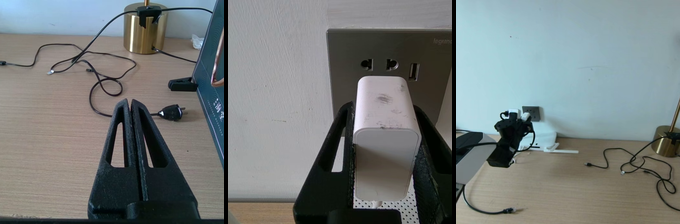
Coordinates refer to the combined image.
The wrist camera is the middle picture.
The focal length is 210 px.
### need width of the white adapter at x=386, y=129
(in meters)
0.029 meters

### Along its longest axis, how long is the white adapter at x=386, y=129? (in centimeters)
7.1 centimeters

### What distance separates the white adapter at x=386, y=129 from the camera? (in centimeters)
8.8 centimeters

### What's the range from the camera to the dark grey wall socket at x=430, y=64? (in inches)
5.7 inches

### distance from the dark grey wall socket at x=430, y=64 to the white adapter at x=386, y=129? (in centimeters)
8.0 centimeters

